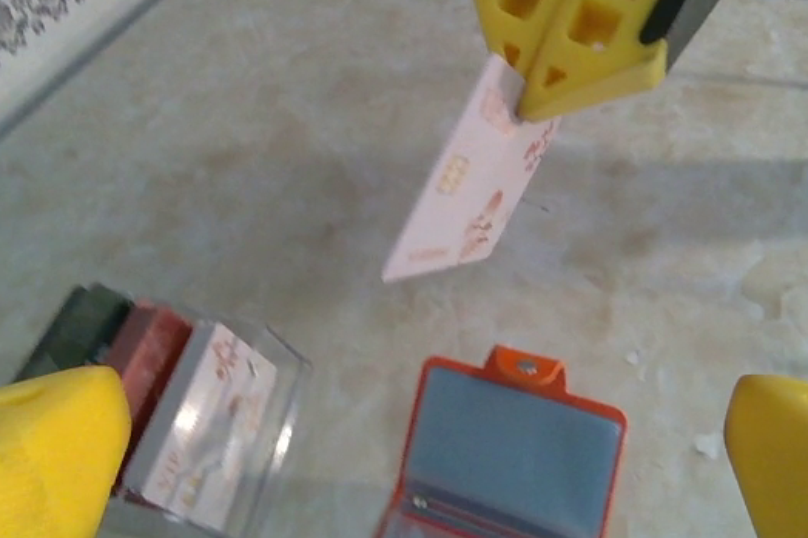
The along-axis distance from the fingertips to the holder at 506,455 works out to 13.8 centimetres.
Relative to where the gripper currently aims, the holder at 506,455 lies 4.1 centimetres right and 17.8 centimetres down.
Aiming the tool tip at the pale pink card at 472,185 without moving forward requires 1.2 centimetres right and 0.6 centimetres up.
